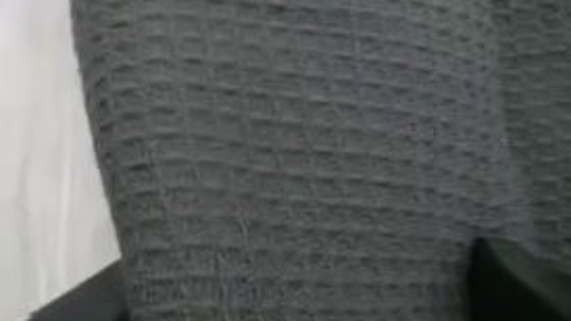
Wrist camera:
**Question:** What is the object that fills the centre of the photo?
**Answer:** It is a piece of textured fabric that resembles a waffle-weave towel.

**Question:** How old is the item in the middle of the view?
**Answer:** The age of the item cannot be determined from the photo.

**Question:** Next, the distance between the spot at (494, 84) and the spot at (403, 61). Use inches.
**Answer:** I'd say 1.1 in.

**Question:** please estimate depth for the spot at (494, 84)
Use inches.
**Answer:** 5.0 in.

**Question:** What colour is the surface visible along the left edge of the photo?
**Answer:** The surface along the left edge is white.

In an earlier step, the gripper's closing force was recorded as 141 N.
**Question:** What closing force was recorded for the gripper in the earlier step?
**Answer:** 141 N

**Question:** Can you measure the spot at (234, 34) to the point seen at (309, 144) (inches)?
**Answer:** About 0.8 in apart.

